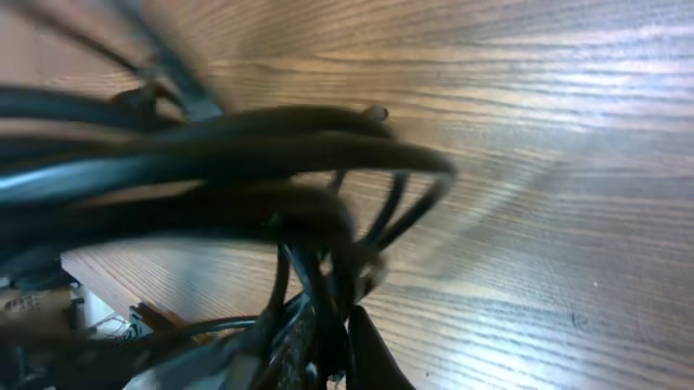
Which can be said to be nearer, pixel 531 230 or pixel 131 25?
pixel 531 230

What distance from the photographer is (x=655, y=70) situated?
18.0 cm

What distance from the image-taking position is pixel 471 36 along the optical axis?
0.231 meters

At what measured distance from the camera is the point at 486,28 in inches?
8.85

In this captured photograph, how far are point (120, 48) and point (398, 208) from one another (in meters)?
0.503

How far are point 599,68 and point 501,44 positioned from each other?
5.6cm

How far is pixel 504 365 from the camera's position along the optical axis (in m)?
0.242

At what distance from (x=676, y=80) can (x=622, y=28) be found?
37 millimetres

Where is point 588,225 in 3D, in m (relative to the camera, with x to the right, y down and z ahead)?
(0.144, 0.019, 0.205)

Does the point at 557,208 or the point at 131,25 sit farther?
the point at 131,25

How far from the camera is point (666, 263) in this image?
186 millimetres

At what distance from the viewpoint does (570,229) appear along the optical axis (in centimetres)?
21.0

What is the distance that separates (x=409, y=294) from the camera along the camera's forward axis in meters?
0.280

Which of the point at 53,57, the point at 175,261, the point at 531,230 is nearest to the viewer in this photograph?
the point at 531,230

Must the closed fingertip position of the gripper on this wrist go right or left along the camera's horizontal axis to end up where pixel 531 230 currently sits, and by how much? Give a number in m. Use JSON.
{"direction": "right", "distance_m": 0.120}

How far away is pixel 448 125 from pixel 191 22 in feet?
1.110

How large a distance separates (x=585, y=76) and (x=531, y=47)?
35mm

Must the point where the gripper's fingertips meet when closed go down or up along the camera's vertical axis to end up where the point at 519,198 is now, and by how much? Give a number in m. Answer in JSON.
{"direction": "up", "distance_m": 0.031}

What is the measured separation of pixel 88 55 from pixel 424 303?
0.676 m

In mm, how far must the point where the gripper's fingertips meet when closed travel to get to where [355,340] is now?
24

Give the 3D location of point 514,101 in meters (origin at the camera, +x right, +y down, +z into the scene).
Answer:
(0.107, -0.058, 0.220)

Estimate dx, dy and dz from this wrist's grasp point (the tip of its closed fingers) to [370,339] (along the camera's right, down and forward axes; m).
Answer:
(0.006, -0.005, -0.023)

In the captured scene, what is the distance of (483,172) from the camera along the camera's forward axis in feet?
0.776

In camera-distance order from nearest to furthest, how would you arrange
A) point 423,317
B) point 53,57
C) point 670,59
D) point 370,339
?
point 370,339
point 670,59
point 423,317
point 53,57

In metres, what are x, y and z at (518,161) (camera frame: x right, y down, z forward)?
(0.111, -0.020, 0.223)

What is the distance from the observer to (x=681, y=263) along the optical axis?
7.19 inches

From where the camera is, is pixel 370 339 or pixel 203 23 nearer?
pixel 370 339
